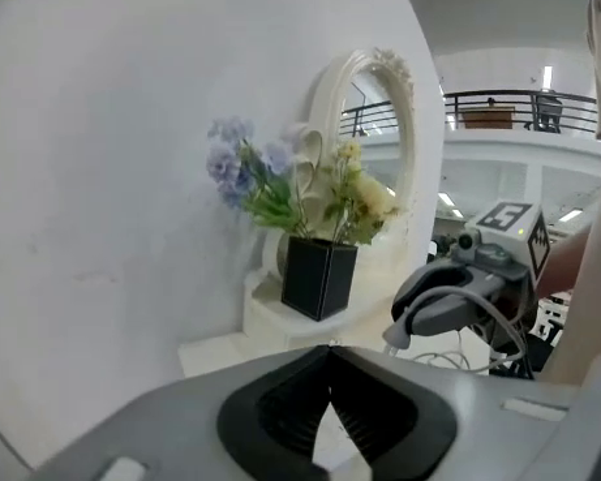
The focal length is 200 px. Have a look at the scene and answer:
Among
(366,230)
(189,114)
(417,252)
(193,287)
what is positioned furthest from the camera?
(417,252)

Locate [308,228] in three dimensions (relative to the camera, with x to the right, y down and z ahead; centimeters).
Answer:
(1.5, -2.4, 39.2)

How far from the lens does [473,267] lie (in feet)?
0.52

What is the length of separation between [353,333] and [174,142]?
0.52 metres

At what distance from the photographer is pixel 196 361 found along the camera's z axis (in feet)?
0.93

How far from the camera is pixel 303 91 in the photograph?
391 millimetres

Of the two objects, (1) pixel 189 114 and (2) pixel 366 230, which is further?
(2) pixel 366 230

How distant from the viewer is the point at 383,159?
25.59 inches

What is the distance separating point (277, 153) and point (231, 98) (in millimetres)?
168

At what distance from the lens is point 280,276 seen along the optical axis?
1.187 ft

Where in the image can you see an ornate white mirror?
[369, 144]

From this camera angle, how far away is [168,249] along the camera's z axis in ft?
1.00

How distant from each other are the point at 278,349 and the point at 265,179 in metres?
0.26

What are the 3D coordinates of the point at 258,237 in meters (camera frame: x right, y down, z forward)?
(-0.083, -0.005, 0.393)

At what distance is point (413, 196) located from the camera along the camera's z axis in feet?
2.42

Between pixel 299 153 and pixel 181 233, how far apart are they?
258 millimetres

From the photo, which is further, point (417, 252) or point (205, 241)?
point (417, 252)

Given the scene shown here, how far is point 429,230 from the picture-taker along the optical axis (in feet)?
3.59
